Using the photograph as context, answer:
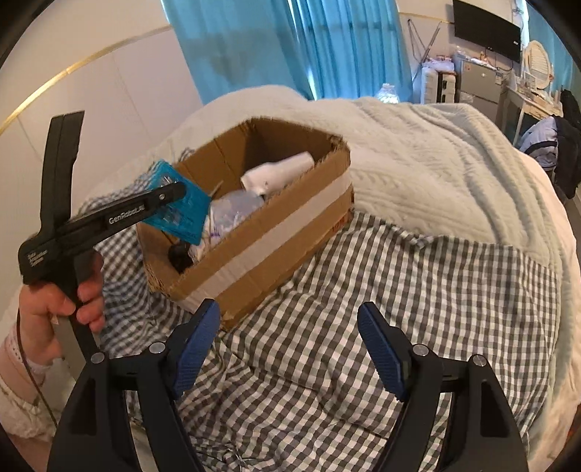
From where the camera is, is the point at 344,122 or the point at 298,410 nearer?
the point at 298,410

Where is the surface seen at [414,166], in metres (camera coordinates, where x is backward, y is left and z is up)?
(-0.396, -0.253, 0.144)

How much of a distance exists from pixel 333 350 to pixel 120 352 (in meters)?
0.315

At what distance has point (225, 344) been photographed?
25.8cm

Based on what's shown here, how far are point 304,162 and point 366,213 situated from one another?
0.449ft

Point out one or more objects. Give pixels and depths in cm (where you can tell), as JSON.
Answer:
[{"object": "flat teal packet", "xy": [186, 213]}, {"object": "pale quilted blanket", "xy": [418, 151], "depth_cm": 42.4}, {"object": "wall TV", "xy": [486, 30]}, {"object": "grey-and-white checked cloth", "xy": [362, 290], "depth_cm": 29.3}]

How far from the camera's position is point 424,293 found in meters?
0.267

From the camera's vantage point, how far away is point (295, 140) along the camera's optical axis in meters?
0.317

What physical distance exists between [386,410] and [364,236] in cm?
24.3

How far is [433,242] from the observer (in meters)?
0.295

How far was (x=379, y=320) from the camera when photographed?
9.0cm

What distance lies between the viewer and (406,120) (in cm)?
50.6

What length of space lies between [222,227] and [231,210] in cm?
2.3

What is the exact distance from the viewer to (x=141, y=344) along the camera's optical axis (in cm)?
25.2

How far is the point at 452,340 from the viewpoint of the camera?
0.214 m

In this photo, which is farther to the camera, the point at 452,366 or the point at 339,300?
the point at 339,300

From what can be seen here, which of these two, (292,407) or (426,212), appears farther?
(426,212)

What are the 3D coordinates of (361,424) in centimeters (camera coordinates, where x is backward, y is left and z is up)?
(-17.8, -8.1, -21.3)
